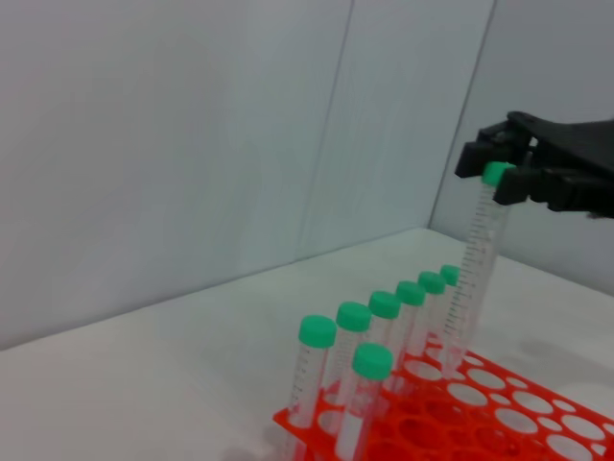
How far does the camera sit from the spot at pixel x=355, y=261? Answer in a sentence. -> In camera coordinates, the spot at pixel x=355, y=261 has a depth of 31.0in.
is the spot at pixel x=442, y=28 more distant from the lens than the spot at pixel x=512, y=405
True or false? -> true
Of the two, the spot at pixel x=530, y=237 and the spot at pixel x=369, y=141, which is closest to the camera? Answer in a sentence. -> Of the spot at pixel x=530, y=237 and the spot at pixel x=369, y=141, the camera is closer to the spot at pixel x=369, y=141.
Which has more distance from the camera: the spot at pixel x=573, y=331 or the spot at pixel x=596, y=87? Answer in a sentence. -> Between the spot at pixel x=596, y=87 and the spot at pixel x=573, y=331, the greater distance from the camera belongs to the spot at pixel x=596, y=87.
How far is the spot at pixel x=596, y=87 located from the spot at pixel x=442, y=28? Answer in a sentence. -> The spot at pixel x=596, y=87 and the spot at pixel x=442, y=28 are 10.1in apart.
